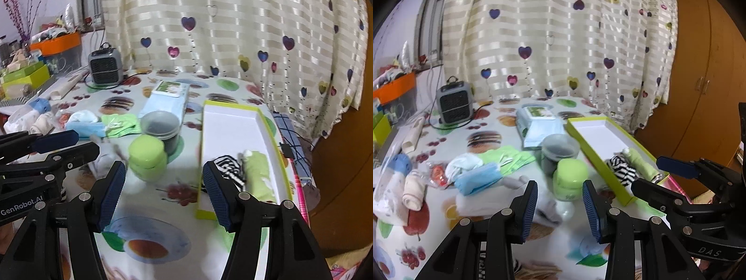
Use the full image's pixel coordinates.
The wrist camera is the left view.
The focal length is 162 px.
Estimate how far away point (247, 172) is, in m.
0.214
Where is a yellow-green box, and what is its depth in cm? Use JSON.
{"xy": [275, 147], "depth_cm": 25.6}
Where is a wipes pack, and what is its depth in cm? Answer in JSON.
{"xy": [166, 100], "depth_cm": 33.8}
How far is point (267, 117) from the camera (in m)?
0.386
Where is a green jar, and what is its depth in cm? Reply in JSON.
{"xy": [148, 160], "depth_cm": 21.4}
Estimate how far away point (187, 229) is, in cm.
18.3
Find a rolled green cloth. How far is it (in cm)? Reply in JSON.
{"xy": [258, 173], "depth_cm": 20.1}
